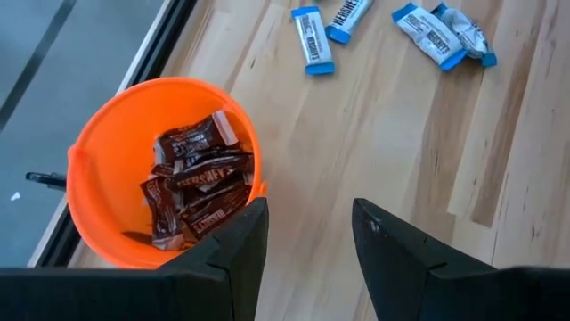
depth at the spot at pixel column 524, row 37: 32.4 centimeters
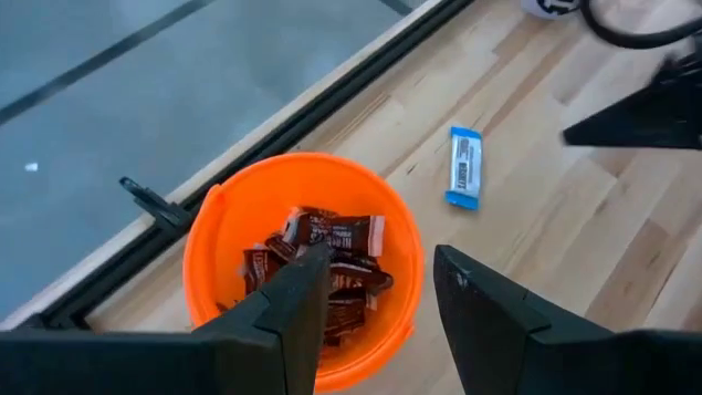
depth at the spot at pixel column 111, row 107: 143.2 centimeters
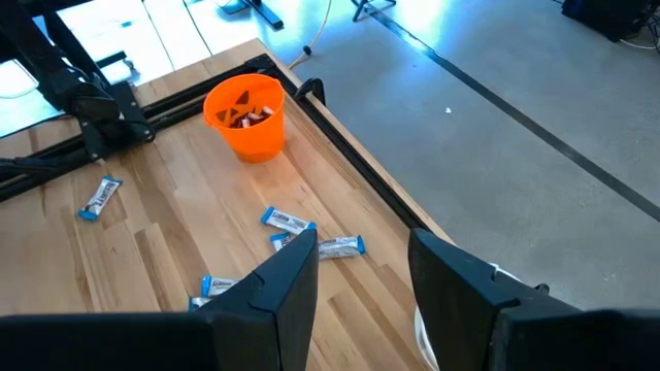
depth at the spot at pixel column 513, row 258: 142.9 centimeters
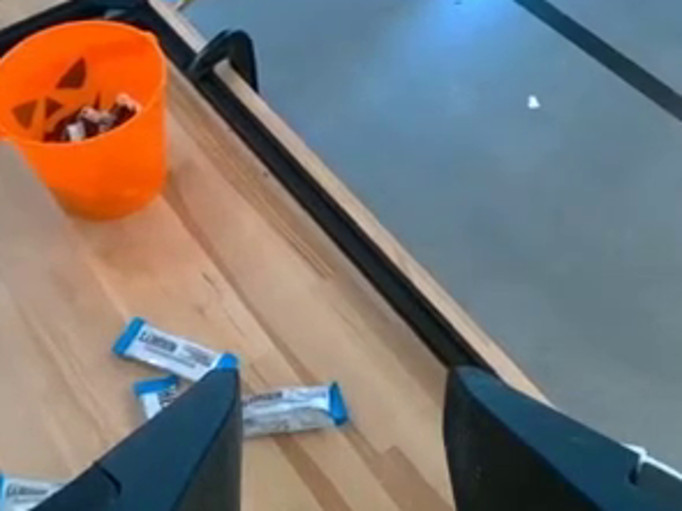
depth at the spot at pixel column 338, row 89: 200.5 centimeters
